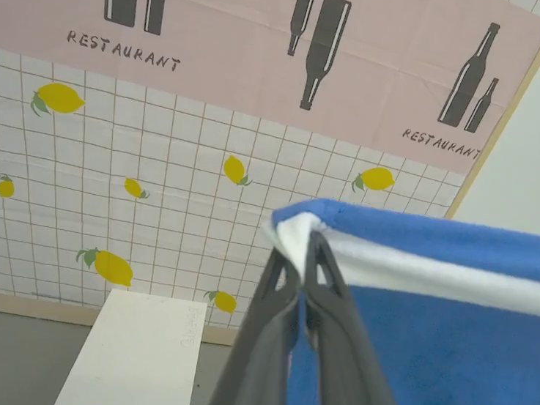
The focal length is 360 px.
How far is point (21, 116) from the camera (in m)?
0.59
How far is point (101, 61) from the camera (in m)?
0.56
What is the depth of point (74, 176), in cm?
65.7
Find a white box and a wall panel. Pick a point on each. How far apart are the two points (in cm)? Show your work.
White box: pixel (135, 355), depth ≈ 68.4 cm
Wall panel: pixel (39, 187), depth ≈ 66.0 cm
Gap in the image plane ≈ 36.5 cm
Depth gap = 68.4 − 66.0 = 2.4 cm
Distance = √(gap in the image plane² + depth gap²) = √(36.5² + 2.4²) = 36.6 cm
